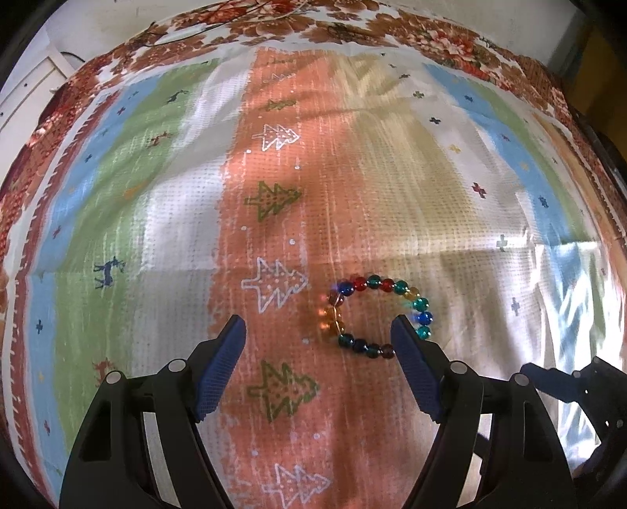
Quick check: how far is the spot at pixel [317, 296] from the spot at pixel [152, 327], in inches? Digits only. 4.6
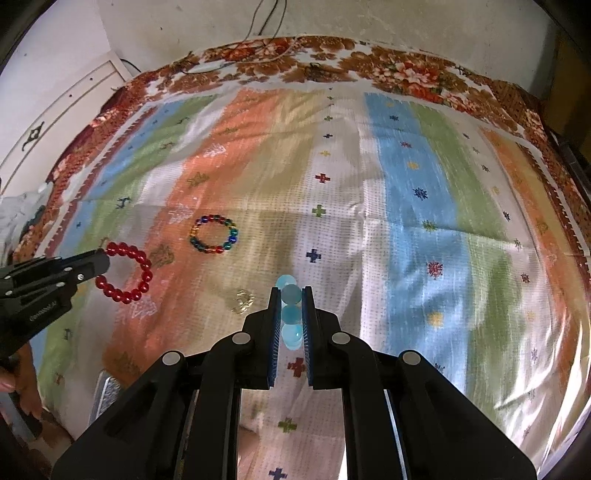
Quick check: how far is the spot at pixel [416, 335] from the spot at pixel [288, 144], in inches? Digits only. 12.8
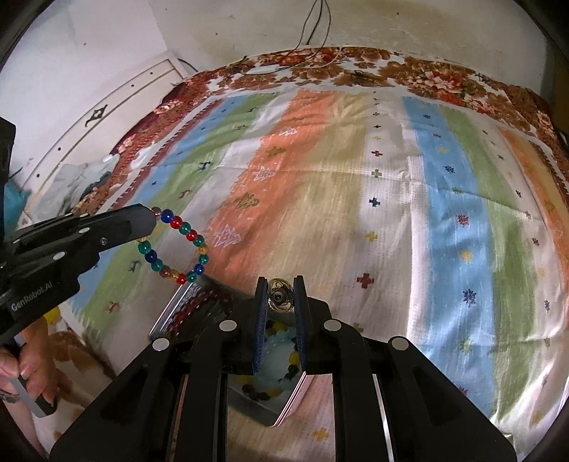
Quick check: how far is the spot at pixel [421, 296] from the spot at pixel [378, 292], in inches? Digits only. 2.1
